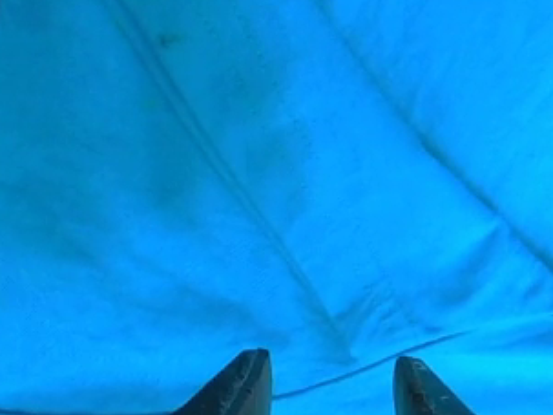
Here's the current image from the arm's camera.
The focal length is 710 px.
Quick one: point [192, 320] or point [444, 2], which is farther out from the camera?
point [192, 320]
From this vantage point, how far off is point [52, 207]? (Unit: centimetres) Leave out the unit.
17.0
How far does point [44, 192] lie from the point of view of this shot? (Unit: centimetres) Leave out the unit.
16.8
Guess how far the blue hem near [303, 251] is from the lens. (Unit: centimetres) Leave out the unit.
19.1
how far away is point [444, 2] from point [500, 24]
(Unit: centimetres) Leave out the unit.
1.7
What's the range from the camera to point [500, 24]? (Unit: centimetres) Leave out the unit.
17.4
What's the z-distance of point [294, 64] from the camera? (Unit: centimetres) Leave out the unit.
16.6
